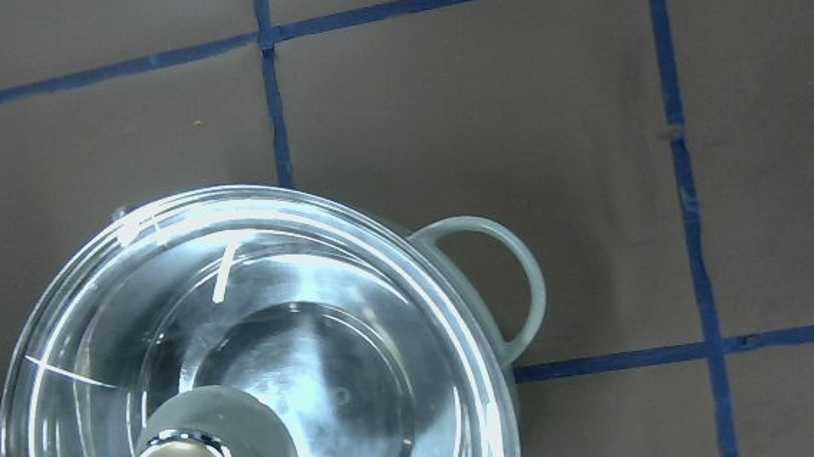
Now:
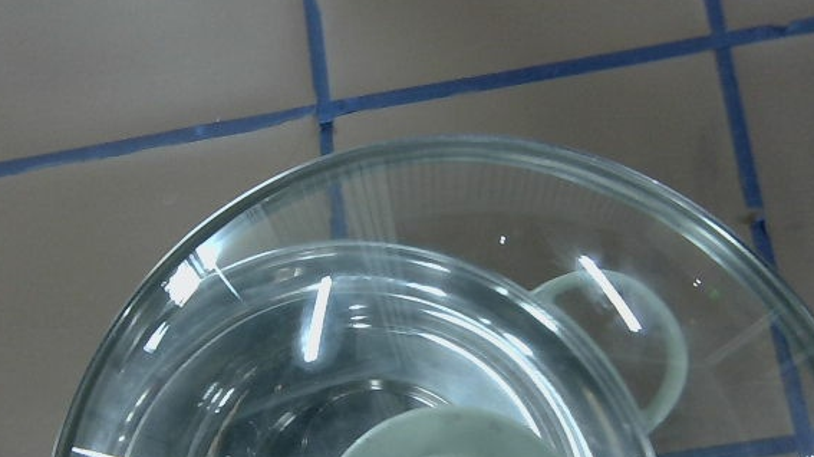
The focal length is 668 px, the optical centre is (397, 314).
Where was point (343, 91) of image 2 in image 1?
[283, 17]
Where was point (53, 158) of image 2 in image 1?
[26, 91]
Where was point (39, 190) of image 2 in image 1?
[16, 121]
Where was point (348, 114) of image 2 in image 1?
[287, 40]
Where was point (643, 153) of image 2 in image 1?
[569, 71]
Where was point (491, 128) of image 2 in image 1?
[423, 50]
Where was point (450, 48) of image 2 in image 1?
out of view
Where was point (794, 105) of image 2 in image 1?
[723, 18]
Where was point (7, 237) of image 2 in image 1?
out of view
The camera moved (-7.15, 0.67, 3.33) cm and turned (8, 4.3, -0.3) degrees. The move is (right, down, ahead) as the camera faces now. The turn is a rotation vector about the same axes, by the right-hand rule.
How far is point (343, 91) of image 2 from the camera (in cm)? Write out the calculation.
Same point in image 1: (283, 17)
Lens distortion: small
Without the rotation = (283, 17) rotated by (-8, -4.3, 0.3) degrees = (239, 119)
Disparity in x = 239 - 343 = -104 px
Pixels from centre = 239 - 397 = -158 px
Depth = (focal length * move right - pixels from centre * move ahead) / disparity = (668 * (-7.15) - (-158) * 3.33) / (-104) = (-4776.2 - (-526.14)) / (-104) = -4250.06 / (-104) = 40.9 cm
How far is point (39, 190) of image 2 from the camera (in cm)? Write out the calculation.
Same point in image 1: (16, 121)
Lens distortion: small
Without the rotation = (16, 121) rotated by (-8, -4.3, 0.3) degrees = (-40, 210)
Disparity in x = -40 - 39 = -79 px
Pixels from centre = -40 - 397 = -437 px
Depth = (focal length * move right - pixels from centre * move ahead) / disparity = (668 * (-7.15) - (-437) * 3.33) / (-79) = (-4776.2 - (-1455.21)) / (-79) = -3320.99 / (-79) = 42.0 cm
